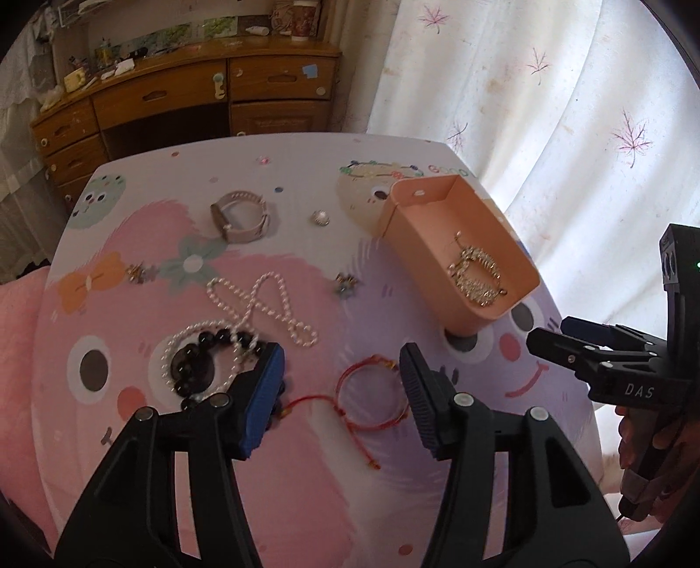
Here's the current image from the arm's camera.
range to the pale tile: not found
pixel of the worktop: [306, 184]
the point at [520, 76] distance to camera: 255mm
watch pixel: [240, 213]
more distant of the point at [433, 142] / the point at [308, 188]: the point at [433, 142]
